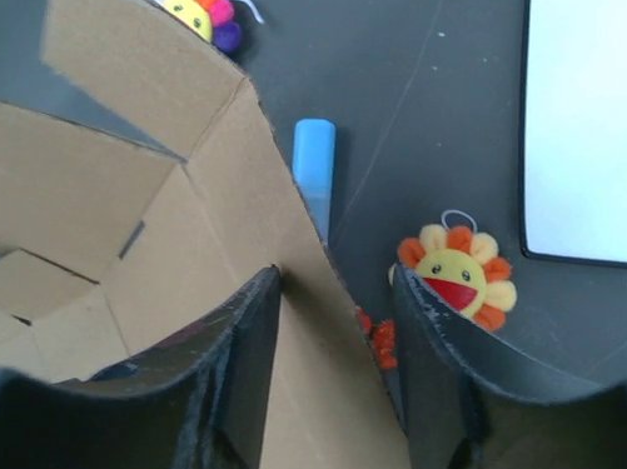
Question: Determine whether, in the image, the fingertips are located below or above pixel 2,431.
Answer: above

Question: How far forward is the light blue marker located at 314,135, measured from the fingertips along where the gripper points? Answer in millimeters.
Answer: approximately 135mm

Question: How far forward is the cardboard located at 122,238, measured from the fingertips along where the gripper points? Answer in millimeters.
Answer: approximately 69mm

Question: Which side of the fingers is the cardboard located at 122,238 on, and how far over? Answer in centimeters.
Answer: 11.2cm left

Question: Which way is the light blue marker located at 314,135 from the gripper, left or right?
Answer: left

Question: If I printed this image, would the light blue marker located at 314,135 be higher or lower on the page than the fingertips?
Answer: higher

